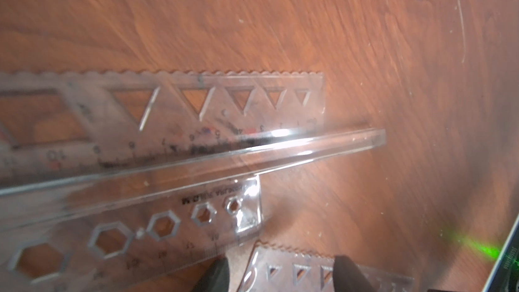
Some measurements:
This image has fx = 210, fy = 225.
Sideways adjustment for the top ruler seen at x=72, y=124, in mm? left by 69 mm
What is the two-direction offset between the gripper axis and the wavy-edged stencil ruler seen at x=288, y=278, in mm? right by 3 mm, down by 29 mm
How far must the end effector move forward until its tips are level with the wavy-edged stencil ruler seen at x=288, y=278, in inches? 0.4 in
